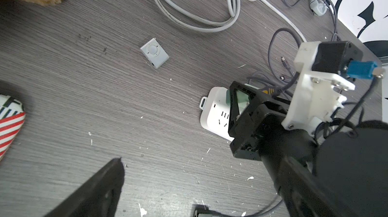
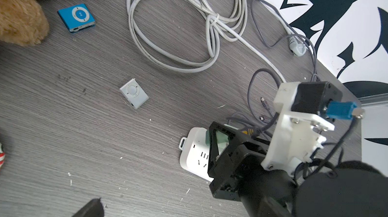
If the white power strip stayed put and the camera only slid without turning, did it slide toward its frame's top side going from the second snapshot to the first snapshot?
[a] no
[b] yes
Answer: a
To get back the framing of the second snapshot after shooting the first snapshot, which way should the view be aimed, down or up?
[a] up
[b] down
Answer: a
